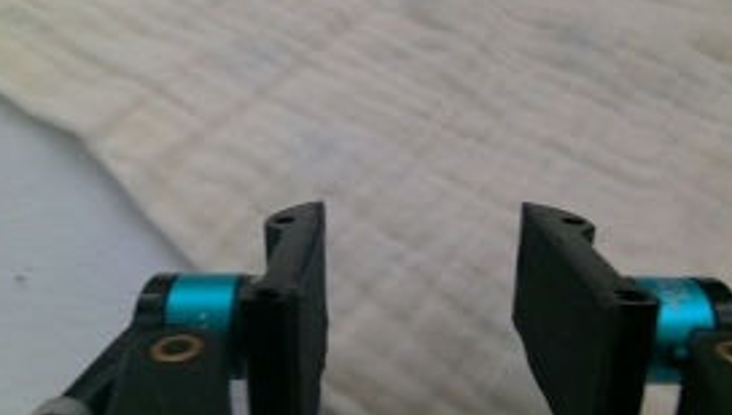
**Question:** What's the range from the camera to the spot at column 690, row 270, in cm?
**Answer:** 13.4

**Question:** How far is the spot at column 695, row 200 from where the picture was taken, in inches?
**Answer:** 5.7

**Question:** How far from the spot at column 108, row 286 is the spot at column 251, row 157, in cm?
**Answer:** 4.7

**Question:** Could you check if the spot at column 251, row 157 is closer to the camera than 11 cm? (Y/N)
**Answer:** N.

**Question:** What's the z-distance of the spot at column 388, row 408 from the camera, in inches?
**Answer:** 4.5

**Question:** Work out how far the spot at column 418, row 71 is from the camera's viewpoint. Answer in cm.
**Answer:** 17.1

